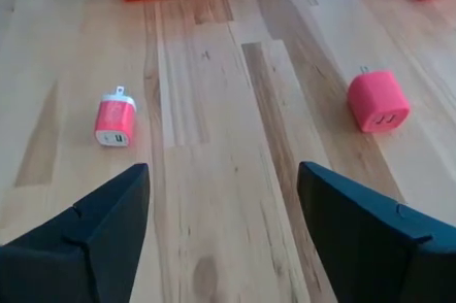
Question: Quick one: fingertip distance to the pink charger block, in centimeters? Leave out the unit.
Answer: 20.2

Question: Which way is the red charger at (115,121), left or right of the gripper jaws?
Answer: left

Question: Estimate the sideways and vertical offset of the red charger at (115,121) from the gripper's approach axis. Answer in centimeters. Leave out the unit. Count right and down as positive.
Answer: (-7.9, 4.3)

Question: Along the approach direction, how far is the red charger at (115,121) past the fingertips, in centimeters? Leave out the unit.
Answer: 15.7

